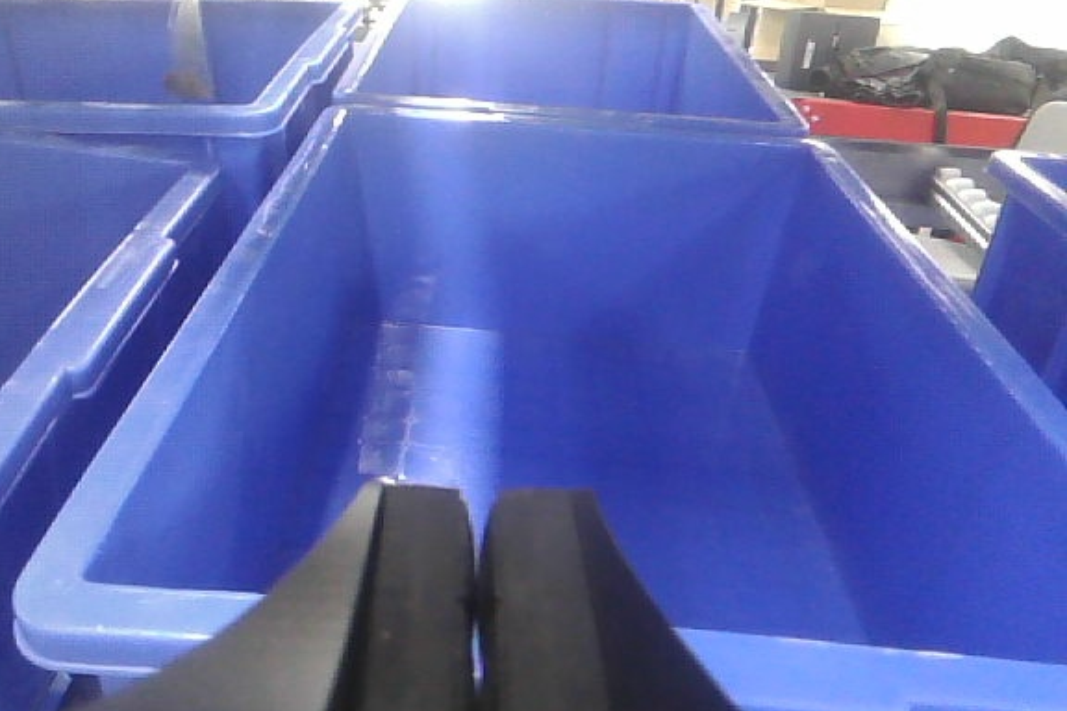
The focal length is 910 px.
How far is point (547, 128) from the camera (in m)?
0.633
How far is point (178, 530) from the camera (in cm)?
32.9
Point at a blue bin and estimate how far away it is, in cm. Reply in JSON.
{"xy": [508, 52], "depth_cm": 103.8}
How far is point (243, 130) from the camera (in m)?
0.539
